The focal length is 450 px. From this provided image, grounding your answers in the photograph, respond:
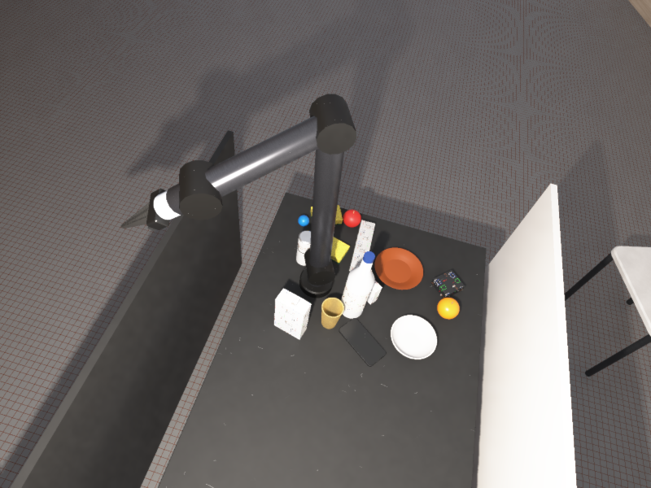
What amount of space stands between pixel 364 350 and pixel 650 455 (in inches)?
58.70

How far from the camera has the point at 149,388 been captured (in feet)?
4.70

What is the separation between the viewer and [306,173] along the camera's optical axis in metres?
2.62

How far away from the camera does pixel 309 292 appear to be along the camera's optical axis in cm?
142.5

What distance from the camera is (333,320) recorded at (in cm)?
133.1

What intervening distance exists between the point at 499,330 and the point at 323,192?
784mm

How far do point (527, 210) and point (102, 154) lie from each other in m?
2.46

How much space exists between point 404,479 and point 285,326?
51.9 centimetres

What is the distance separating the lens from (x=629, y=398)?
6.708 ft

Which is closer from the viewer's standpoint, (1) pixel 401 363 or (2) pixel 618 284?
(1) pixel 401 363

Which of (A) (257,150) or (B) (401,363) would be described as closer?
(A) (257,150)

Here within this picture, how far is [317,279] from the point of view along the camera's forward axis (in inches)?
53.77

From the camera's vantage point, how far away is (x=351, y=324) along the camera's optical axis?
4.603 ft

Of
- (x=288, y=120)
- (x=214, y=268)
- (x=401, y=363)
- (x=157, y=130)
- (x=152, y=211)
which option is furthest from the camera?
(x=288, y=120)

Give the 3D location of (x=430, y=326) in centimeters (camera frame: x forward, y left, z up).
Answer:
(139.6, -32.4, -25.6)

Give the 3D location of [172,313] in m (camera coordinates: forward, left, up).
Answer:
(1.446, 0.492, -0.223)

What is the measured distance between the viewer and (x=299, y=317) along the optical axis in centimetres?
125.2
